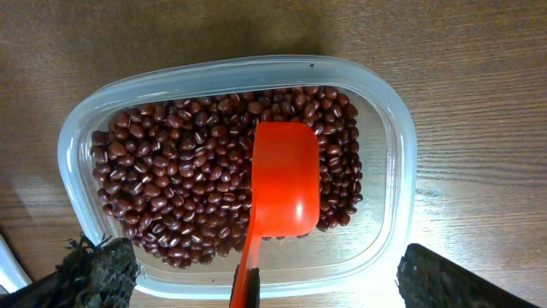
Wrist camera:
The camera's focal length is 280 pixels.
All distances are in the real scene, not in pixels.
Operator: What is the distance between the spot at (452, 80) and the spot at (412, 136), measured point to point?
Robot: 94 mm
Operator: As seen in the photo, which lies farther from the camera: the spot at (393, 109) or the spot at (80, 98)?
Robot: The spot at (80, 98)
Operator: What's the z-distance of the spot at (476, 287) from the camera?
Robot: 63 mm
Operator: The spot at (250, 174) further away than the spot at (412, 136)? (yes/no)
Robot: Yes
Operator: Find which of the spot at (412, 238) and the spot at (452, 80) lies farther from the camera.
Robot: The spot at (412, 238)
